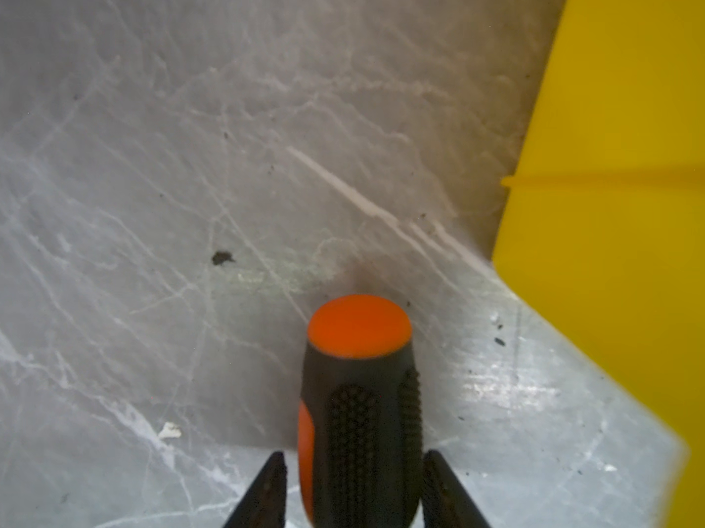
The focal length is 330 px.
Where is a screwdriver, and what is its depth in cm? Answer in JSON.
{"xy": [359, 407], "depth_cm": 6.5}
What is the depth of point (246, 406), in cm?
10.3
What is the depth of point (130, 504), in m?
0.117
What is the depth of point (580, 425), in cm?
9.7
